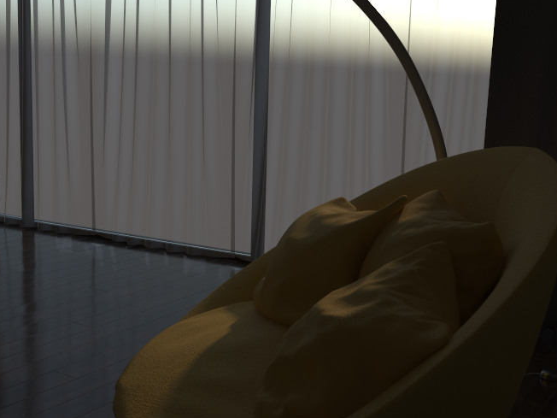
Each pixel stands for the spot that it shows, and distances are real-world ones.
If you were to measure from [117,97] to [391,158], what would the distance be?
6.36ft

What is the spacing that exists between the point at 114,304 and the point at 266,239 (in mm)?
1040

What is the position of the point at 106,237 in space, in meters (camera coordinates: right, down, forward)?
(-1.12, 0.18, 5.21)

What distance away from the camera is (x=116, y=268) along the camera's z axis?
4.55 m

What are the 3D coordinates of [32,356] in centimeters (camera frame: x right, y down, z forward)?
(-97, 59, 323)

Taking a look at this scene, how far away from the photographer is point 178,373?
198 cm

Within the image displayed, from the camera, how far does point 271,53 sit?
4.41 metres

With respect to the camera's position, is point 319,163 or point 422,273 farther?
point 319,163

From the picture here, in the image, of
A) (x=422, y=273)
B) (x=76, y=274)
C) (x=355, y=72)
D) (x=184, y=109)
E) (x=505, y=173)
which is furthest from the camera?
(x=184, y=109)

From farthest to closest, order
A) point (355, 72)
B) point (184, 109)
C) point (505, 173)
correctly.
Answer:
point (184, 109), point (355, 72), point (505, 173)

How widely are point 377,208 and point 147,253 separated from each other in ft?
8.53

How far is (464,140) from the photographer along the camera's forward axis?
3871 mm

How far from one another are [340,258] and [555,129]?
1588 millimetres

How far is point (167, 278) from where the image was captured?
4.37m

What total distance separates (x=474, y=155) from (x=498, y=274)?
571 millimetres

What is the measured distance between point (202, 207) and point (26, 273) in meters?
1.05

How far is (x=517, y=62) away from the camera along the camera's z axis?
331cm

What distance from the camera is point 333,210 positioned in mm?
2557

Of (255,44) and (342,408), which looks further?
(255,44)

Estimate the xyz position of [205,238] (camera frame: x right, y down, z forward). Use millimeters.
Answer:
(-446, 179, 4816)

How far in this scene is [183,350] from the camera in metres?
2.13

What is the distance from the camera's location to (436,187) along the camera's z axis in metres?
2.42
